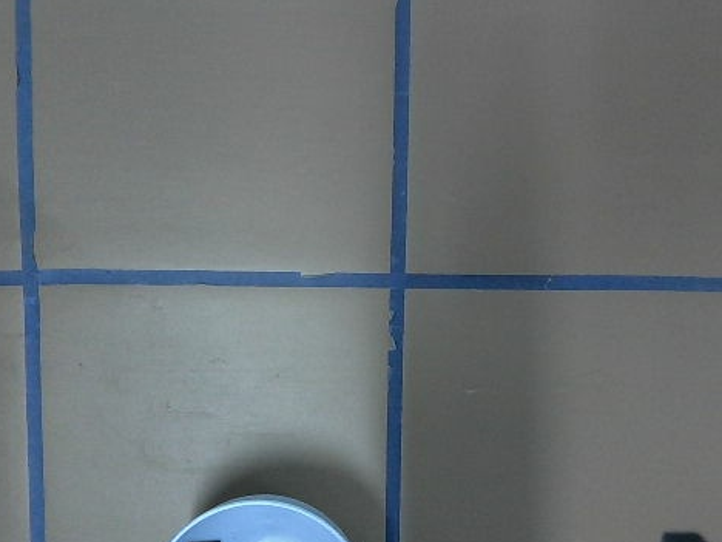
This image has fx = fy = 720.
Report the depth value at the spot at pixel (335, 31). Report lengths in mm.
Roughly 465 millimetres from the viewpoint.
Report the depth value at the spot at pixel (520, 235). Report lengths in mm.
Roughly 472 millimetres from the viewpoint.
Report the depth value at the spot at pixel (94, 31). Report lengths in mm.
Roughly 466 millimetres from the viewpoint.
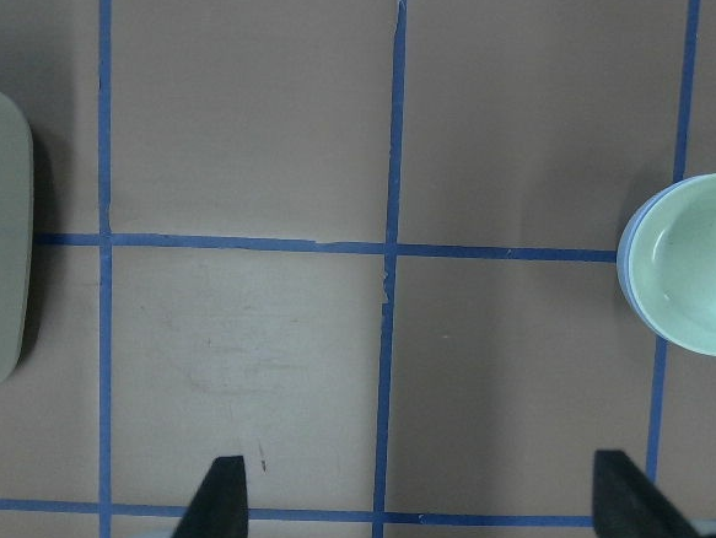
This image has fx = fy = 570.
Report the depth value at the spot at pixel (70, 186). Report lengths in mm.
Roughly 480 millimetres from the viewpoint.
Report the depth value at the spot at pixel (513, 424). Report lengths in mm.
Roughly 499 millimetres from the viewpoint.
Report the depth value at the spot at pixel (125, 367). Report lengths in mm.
Roughly 496 millimetres from the viewpoint.
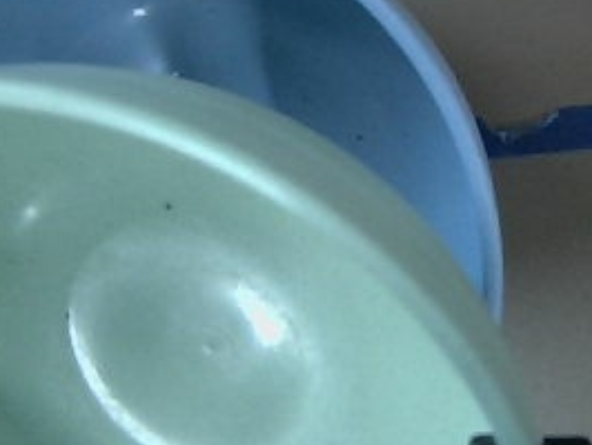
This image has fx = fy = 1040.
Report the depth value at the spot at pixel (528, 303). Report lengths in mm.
Roughly 235 millimetres from the viewpoint.
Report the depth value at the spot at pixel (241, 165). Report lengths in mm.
Roughly 126 millimetres from the viewpoint.
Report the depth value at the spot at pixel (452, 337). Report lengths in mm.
Roughly 128 millimetres from the viewpoint.
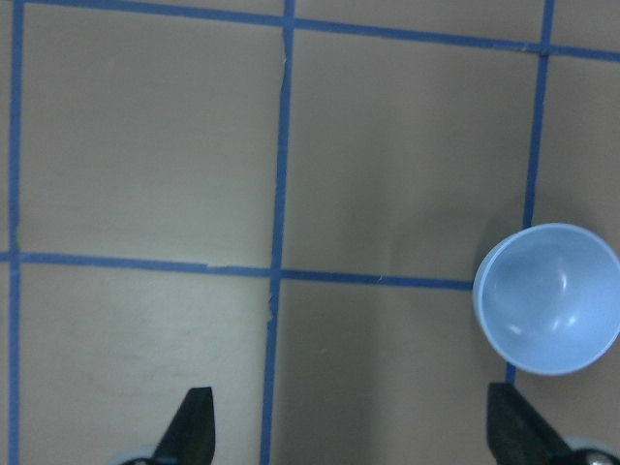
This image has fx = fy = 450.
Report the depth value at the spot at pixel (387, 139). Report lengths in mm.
Roughly 427 millimetres from the viewpoint.
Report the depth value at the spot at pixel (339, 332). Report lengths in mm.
Roughly 438 millimetres from the viewpoint.
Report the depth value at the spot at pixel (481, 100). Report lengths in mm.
Roughly 430 millimetres from the viewpoint.
